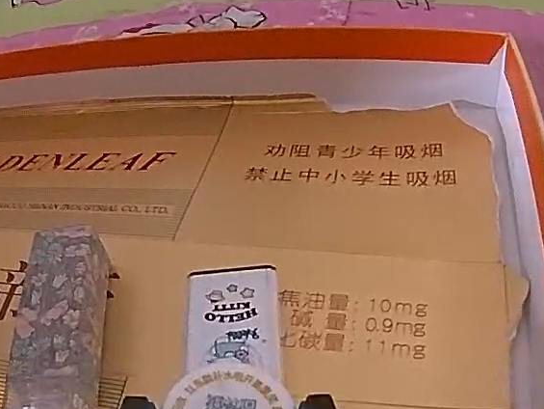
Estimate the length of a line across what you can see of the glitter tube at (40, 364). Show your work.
Physical span ≈ 2.5 cm
Opposite edges: (7, 360), (100, 372)
Span in the image = √((100 - 7)² + (372 - 360)²) = 94 px
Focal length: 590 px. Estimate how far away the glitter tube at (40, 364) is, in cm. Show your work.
Depth = focal length × physical span / span in the image = 590 × 2.5 / 94 = 15.7 cm
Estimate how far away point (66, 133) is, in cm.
25.1
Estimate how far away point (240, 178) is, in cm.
20.8
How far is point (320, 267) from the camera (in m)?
0.173
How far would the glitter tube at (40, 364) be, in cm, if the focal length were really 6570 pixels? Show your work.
Depth = focal length × physical span / span in the image = 6570 × 2.5 / 94 = 174.7 cm
